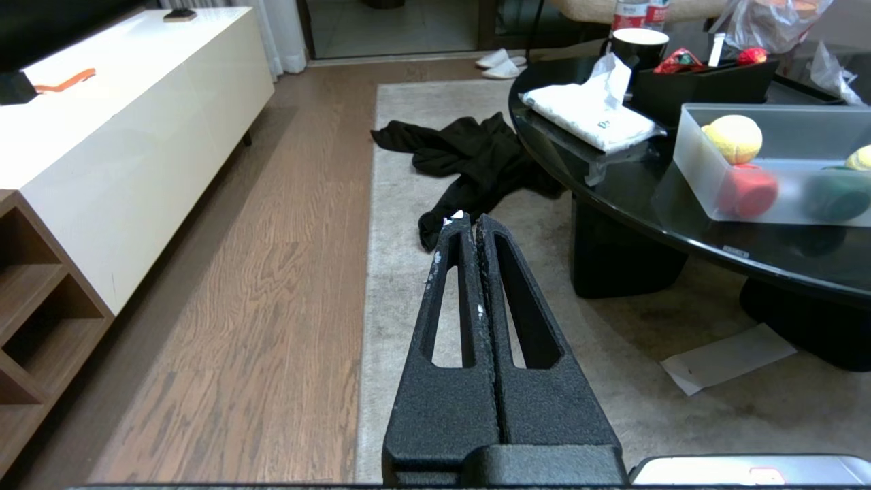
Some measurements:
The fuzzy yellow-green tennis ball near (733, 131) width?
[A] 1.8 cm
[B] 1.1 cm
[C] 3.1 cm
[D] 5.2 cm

D

